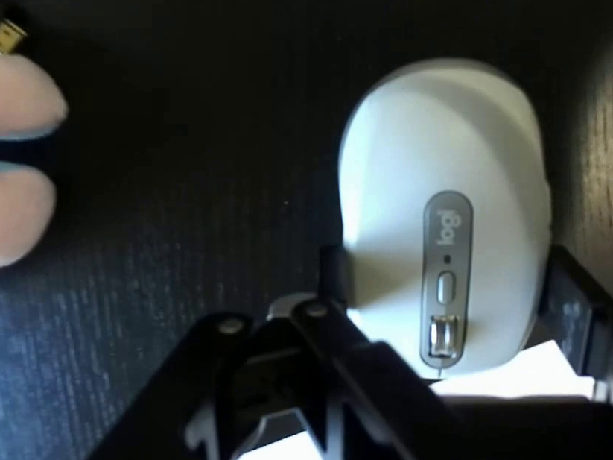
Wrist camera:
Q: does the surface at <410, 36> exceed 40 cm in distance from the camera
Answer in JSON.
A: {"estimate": false}
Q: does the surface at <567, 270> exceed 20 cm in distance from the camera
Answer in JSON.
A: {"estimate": false}
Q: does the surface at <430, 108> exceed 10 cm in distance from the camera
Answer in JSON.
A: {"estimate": true}
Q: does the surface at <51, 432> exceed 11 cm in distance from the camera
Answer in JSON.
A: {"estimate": true}
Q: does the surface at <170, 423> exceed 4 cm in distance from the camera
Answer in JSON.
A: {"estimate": true}
